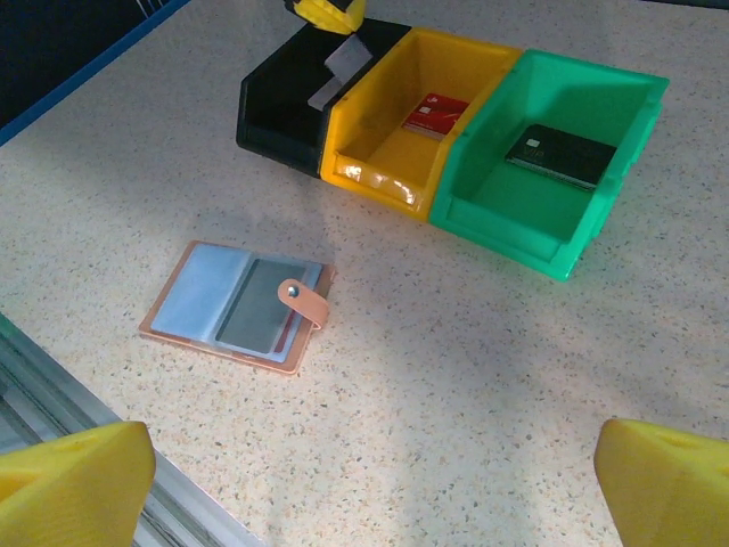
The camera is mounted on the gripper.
Operator: camera to the table near (456,375) distance pls
I need it in cm.
Robot: 33.5 cm.
Operator: Is the distance from the camera to pixel (26,267) smaller than the distance from the camera to the yellow bin near (377,171)? Yes or no?
Robot: No.
Operator: Estimate depth: pixel (666,163). I need it in cm.
Robot: 40.4 cm.
Operator: I need to know: is pixel (412,383) over 20 cm from the camera? Yes or no?
Robot: Yes.
Operator: Depth to the card holder near (238,305), please. I need it in cm.
Robot: 39.2 cm.
